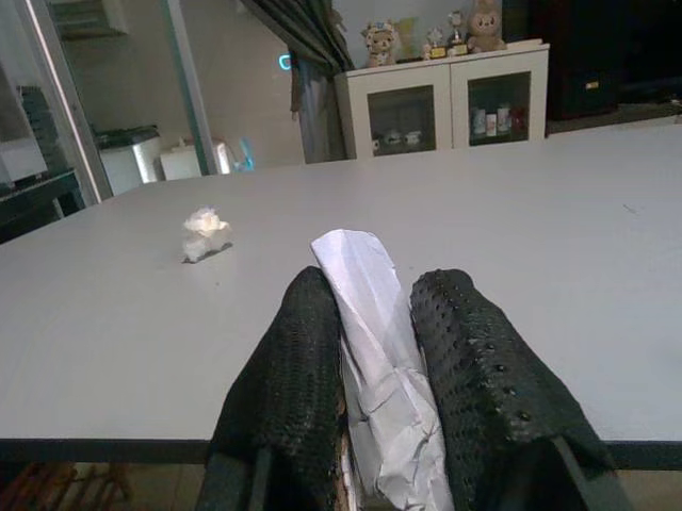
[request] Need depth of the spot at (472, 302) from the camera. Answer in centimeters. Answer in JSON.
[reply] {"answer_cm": 7.6}
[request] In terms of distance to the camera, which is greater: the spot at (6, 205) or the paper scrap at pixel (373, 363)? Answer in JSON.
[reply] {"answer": "spot at (6, 205)"}
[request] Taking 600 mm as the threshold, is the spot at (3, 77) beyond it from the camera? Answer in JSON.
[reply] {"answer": true}
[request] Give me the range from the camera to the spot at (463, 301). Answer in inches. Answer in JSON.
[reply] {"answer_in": 3.0}
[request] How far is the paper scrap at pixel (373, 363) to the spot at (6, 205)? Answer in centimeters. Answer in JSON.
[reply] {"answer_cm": 130.7}
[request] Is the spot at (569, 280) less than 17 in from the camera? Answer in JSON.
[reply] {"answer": true}
